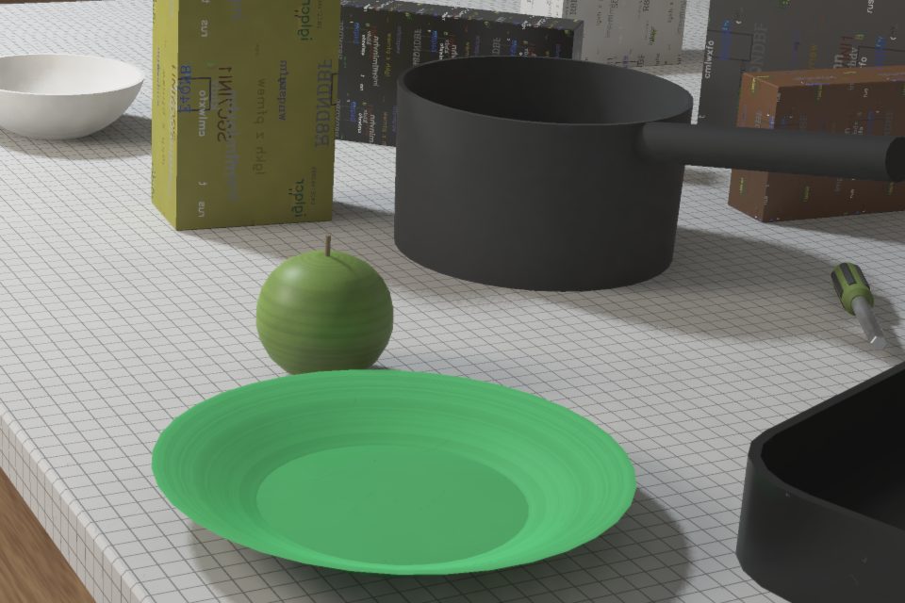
the plate at (x=393, y=472) z distance from camera: 78.7 cm
closer one (the spot at pixel (x=237, y=91), the bowl at (x=64, y=79)): the spot at pixel (x=237, y=91)
Euclidean distance the plate at (x=393, y=472) to the pot at (x=571, y=175): 27.5 cm
farther from camera (the screwdriver at (x=858, y=301) vs the spot at pixel (x=344, y=337)): the screwdriver at (x=858, y=301)
